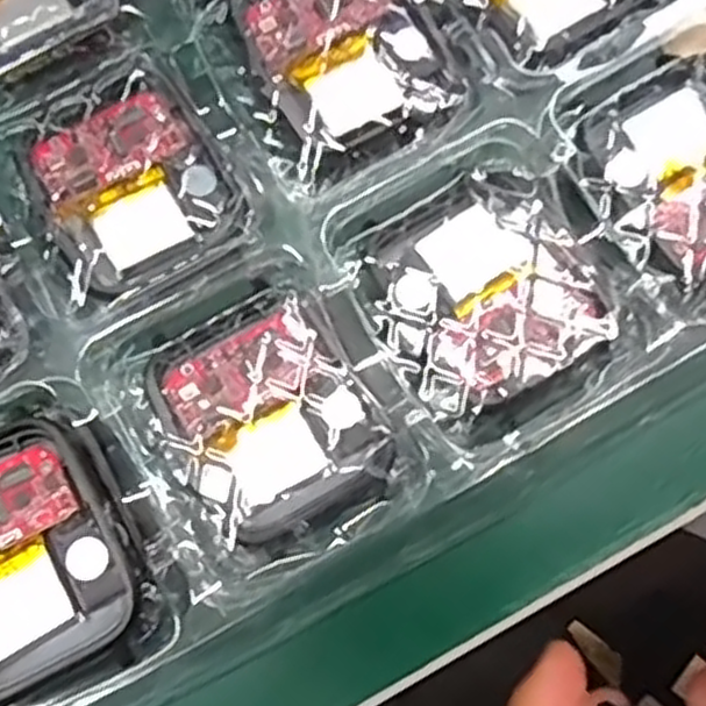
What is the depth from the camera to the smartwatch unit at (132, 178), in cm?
17.2
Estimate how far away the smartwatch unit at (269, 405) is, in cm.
16.2
